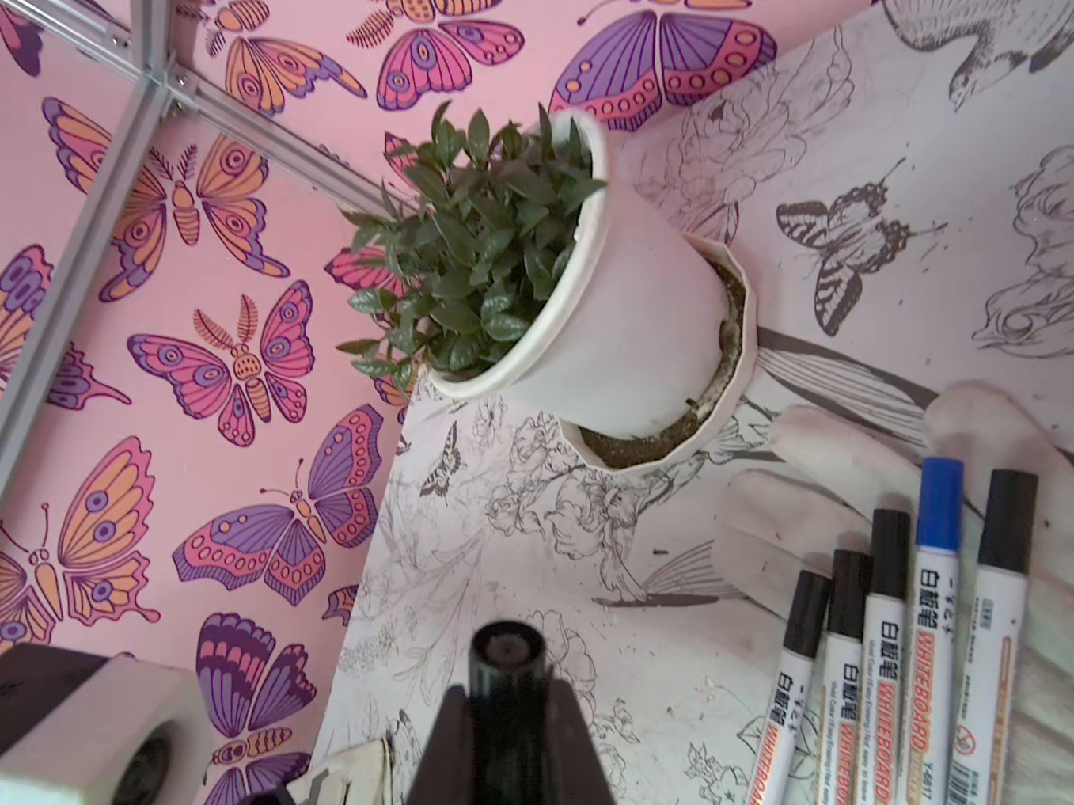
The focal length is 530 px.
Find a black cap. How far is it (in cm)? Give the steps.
Pixel: (1011, 493)
Endpoints: (1002, 568), (1018, 471)
Size in the image = √((1018 - 1002)² + (568 - 471)²) = 98 px
Physical size ≈ 3.3 cm
Distance from the camera = focal length · physical size / size in the image = 530 · 3.3 / 98 = 17.8 cm
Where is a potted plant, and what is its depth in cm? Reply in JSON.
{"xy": [562, 301], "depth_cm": 24.9}
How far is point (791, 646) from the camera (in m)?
0.243
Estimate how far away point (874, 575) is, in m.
0.225
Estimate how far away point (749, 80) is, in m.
0.389
